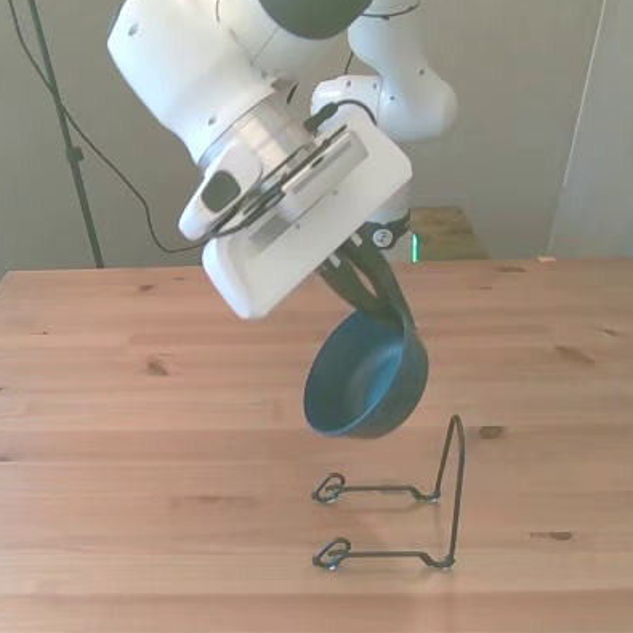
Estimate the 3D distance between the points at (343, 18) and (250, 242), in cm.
18.2
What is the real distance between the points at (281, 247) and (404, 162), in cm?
13.9
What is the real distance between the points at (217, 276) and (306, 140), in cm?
12.9
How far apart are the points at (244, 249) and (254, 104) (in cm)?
11.1
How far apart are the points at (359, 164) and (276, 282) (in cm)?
12.8
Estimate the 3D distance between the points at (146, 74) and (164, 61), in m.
0.018
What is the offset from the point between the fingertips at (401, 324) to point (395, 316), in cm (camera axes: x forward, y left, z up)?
-1.4, 0.8, 0.7
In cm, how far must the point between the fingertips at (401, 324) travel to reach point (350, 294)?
5.5
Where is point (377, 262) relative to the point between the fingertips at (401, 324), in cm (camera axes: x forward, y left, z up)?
-1.4, 2.3, 5.4
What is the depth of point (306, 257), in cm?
50.7
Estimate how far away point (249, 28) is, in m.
0.497
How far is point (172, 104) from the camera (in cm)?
48.0
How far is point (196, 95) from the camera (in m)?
0.473
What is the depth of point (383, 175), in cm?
53.7
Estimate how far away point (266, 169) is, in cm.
48.0
